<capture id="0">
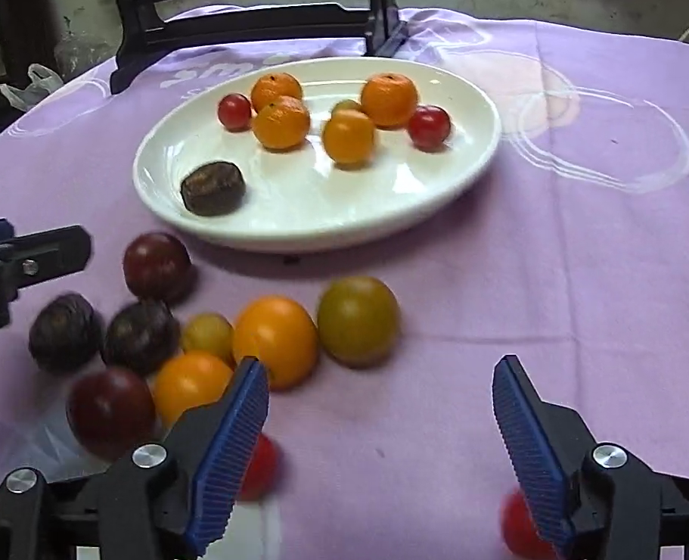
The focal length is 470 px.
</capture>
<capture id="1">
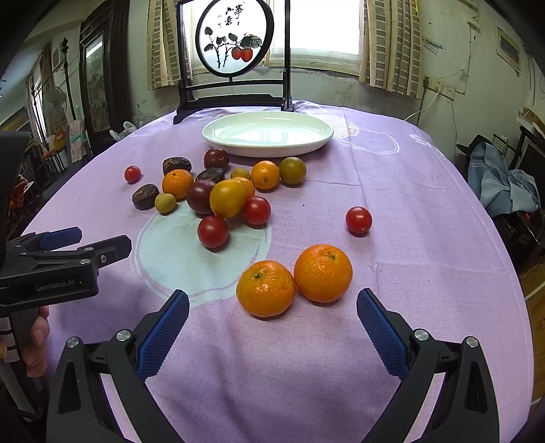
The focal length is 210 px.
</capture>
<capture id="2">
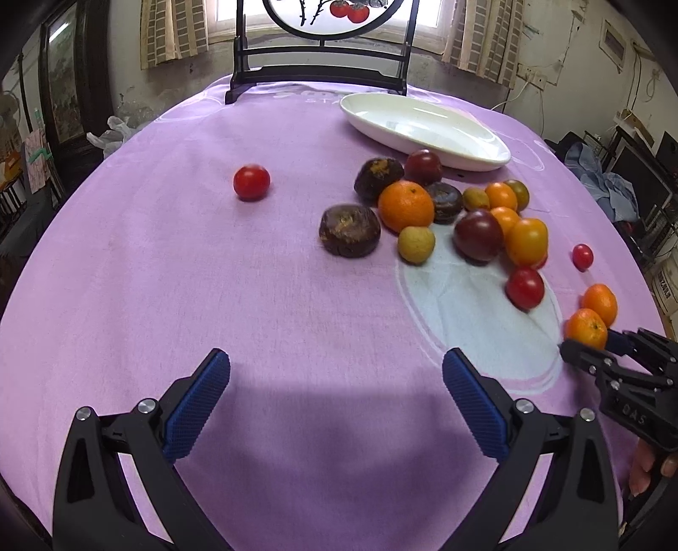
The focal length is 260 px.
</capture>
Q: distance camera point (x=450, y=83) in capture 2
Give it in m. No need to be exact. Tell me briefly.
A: Around 0.84 metres.
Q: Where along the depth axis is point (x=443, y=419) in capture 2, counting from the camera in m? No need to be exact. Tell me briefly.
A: About 0.11 metres from the camera.
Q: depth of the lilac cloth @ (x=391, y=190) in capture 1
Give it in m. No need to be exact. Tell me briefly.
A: Looks like 0.27 metres.
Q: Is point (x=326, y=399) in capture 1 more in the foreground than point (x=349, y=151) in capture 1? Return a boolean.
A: true
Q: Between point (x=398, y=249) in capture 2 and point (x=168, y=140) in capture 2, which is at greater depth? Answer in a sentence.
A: Point (x=168, y=140) in capture 2 is deeper.
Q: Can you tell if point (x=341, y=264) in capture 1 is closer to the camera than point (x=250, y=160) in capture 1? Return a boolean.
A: true
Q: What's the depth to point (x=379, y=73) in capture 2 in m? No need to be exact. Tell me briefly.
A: Approximately 0.41 metres.
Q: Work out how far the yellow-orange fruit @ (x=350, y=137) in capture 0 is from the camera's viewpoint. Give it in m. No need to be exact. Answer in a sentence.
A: That's 0.29 metres.
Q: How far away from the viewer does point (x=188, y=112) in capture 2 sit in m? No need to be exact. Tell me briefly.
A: Approximately 0.33 metres.
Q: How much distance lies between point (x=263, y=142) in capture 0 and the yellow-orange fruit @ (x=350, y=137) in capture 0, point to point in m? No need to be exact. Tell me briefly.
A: Looks like 0.08 metres.
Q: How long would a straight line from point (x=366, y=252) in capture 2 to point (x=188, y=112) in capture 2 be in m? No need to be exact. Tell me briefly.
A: 0.41 metres or so.
